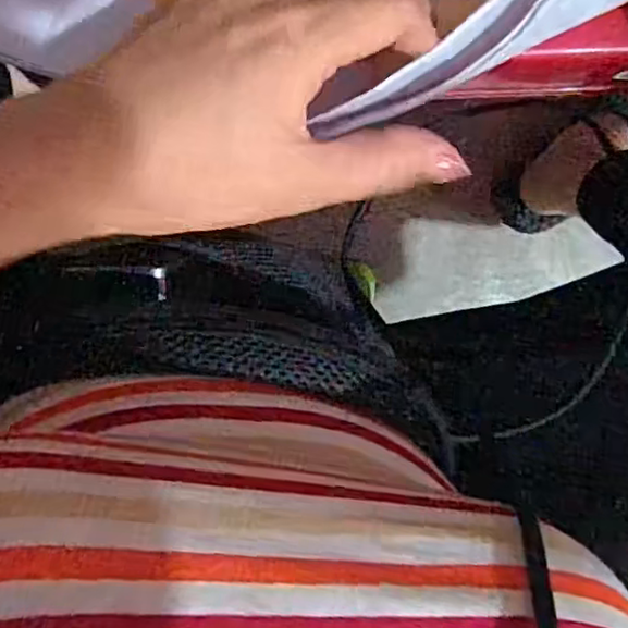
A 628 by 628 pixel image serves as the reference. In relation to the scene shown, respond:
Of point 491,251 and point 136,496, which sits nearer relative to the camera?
point 136,496

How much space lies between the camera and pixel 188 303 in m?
0.417

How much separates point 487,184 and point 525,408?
0.387 m

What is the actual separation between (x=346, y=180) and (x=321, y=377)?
0.739ft

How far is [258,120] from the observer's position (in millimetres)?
201

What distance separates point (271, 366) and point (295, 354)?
0.051 ft

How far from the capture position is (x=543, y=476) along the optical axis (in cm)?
42.3

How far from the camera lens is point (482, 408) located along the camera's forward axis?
1.412 feet

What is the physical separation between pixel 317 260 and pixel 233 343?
0.228 feet

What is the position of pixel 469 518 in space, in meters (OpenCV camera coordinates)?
(0.048, 0.060, 0.237)

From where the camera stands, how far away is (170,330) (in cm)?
41.5

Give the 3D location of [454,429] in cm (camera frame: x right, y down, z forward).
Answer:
(8.0, 6.2, 43.0)

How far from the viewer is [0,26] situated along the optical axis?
25.8cm

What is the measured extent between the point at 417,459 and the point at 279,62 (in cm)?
17.2

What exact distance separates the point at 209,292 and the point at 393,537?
0.744 ft

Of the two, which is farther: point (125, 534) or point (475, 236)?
point (475, 236)

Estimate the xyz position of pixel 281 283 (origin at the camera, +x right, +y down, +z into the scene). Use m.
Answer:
(-0.020, -0.021, 0.434)

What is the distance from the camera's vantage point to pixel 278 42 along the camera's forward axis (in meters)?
0.191

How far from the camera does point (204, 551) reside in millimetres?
201

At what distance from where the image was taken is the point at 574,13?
25.3cm
